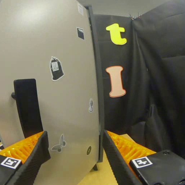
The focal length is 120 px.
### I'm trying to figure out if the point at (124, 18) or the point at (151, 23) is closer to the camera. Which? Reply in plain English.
Comparing how far the point at (124, 18) and the point at (151, 23) are from the camera, the nearer is the point at (151, 23).

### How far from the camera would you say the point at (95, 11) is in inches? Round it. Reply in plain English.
In camera coordinates, the point at (95, 11) has a depth of 34 inches.

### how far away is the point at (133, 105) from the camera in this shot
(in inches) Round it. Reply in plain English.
In this image, the depth of the point at (133, 105) is roughly 40 inches.

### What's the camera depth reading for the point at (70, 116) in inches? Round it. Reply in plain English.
In this image, the depth of the point at (70, 116) is roughly 10 inches.

